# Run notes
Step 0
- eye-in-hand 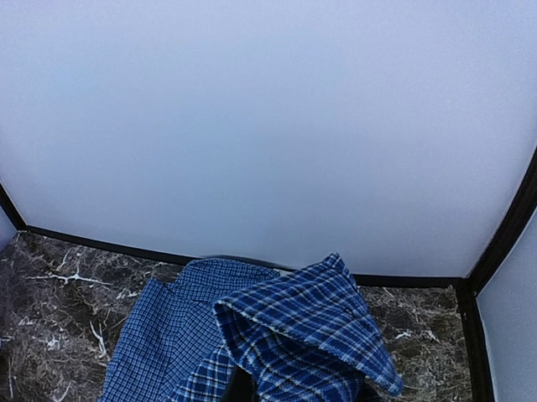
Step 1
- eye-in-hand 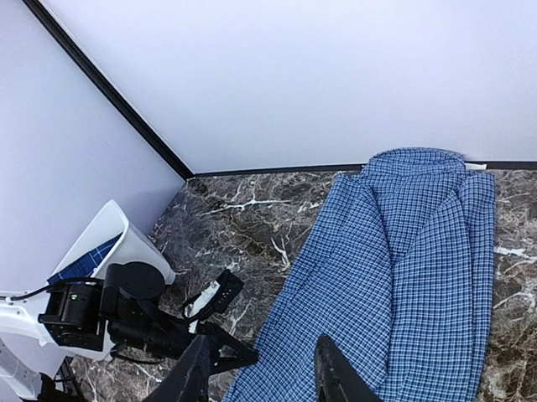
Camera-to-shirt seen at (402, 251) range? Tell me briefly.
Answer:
That's 360mm.
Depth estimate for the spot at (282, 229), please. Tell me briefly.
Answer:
The depth is 530mm.
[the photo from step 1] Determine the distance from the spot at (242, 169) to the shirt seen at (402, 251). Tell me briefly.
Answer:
It's about 513mm.
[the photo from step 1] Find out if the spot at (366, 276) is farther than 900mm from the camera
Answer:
no
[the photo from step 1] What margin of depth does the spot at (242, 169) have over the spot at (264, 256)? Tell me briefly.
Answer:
274mm.
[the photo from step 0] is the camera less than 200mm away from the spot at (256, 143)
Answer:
no
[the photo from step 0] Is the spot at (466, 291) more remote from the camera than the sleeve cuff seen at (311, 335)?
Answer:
yes
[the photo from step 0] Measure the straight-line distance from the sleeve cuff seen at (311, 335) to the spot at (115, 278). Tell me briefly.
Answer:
Best guess: 539mm.
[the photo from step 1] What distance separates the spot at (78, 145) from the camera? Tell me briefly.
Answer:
Roughly 700mm.
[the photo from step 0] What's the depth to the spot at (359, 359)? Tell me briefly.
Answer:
It's about 74mm away.
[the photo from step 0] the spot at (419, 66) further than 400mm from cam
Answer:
no
